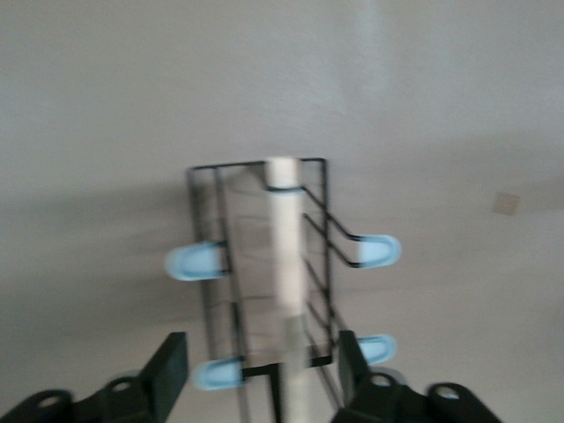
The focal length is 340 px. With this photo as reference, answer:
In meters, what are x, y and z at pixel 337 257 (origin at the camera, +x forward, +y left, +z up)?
(0.367, -0.056, -0.046)

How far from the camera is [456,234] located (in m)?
0.384

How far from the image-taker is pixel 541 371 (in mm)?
447

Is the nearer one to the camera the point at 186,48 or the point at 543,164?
the point at 186,48

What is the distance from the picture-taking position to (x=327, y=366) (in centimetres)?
39.4

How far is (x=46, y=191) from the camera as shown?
0.310 meters

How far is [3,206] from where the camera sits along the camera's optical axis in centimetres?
30.7

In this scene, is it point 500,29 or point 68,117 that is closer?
point 68,117

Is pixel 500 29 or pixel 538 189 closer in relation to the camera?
pixel 500 29

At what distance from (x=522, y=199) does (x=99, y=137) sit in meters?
0.449

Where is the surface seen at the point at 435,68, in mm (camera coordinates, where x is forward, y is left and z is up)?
(339, -151, 147)

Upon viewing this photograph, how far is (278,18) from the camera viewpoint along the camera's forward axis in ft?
1.011

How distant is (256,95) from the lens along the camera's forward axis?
32.0 centimetres

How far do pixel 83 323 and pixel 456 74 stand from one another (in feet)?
1.486

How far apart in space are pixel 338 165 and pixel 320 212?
0.052 meters

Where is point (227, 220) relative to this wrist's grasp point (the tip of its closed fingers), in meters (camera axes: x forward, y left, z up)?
(0.175, 0.046, 0.057)

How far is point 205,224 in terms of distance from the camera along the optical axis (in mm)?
337

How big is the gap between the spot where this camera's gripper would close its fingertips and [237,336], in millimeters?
218

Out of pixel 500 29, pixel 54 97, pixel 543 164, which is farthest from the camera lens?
pixel 543 164

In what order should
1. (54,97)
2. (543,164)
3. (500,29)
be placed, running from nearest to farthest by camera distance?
1. (54,97)
2. (500,29)
3. (543,164)

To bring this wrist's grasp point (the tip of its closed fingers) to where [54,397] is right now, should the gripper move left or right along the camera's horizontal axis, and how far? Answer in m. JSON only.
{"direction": "left", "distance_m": 0.060}

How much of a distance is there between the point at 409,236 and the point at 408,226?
11 millimetres

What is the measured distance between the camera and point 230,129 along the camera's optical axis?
322mm

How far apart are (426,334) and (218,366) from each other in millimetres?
262

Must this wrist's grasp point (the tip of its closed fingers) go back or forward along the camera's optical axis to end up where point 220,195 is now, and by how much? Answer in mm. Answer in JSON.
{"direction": "forward", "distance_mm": 168}

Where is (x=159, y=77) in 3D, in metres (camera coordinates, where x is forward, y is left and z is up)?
(0.304, 0.113, 0.123)

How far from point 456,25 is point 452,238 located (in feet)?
0.723
